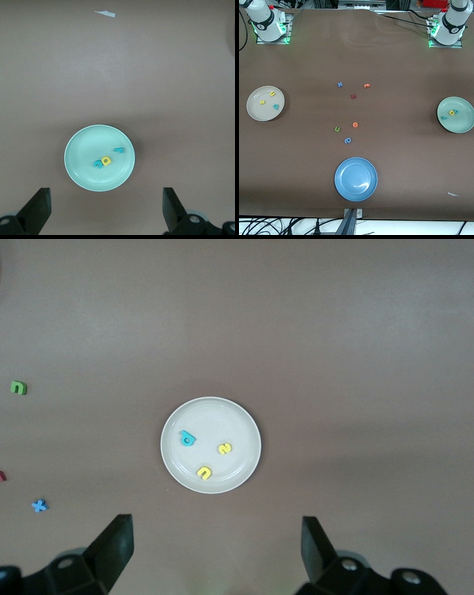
the beige plate at (223, 417) from gripper fingertips (cm)	41.4
